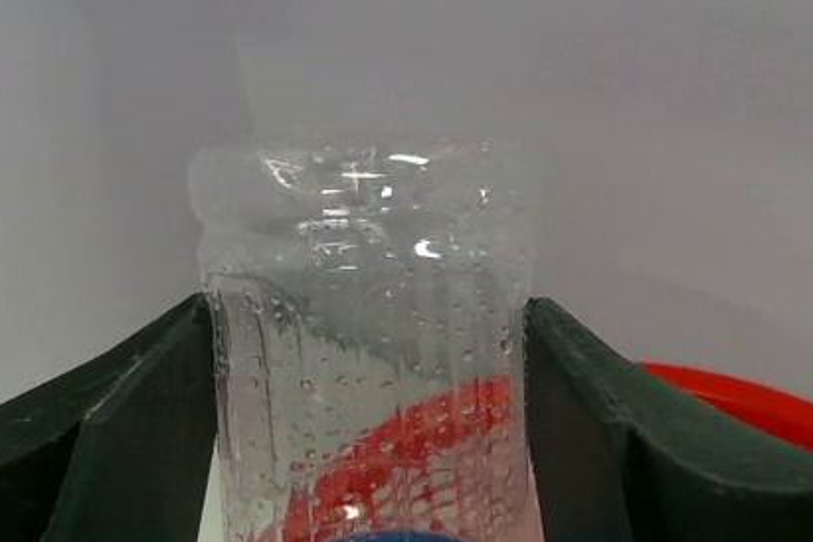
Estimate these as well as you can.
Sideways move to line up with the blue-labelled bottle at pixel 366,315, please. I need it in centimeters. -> 0.1 centimeters to the left.
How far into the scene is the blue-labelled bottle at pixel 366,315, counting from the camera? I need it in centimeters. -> Approx. 14.6 centimeters.
